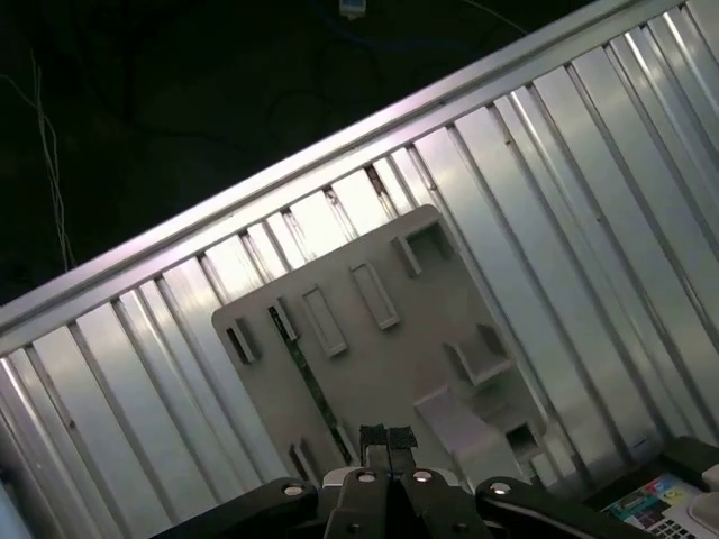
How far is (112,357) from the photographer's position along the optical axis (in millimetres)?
364

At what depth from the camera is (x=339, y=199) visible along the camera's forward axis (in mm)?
377

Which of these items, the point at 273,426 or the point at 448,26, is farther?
the point at 448,26

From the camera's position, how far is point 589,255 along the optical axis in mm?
383

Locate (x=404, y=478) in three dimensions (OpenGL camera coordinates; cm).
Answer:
(1.2, -5.3, -11.6)

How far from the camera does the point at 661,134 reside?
1.271 ft

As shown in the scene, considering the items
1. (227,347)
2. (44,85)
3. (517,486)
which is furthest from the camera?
(44,85)

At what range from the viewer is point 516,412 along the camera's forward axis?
0.344m

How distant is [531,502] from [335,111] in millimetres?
1213

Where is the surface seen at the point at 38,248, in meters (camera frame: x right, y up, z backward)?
(-0.855, 0.070, -1.171)

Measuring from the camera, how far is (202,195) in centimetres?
118.5

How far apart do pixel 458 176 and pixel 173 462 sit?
1.108ft

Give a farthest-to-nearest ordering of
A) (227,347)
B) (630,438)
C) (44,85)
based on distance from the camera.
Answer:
(44,85) → (630,438) → (227,347)

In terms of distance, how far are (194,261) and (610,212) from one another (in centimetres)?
36.0

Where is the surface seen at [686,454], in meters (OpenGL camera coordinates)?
(0.259, -0.142, -0.348)

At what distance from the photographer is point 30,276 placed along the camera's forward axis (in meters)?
1.167

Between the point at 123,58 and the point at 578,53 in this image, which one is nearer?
the point at 578,53

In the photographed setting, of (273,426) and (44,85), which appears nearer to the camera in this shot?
(273,426)

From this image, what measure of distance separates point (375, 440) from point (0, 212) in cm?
142.5

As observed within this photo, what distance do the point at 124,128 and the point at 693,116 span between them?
1.251 meters

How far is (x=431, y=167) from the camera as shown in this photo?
38.0cm

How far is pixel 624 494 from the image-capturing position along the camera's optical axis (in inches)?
13.99

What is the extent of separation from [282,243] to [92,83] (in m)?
1.153
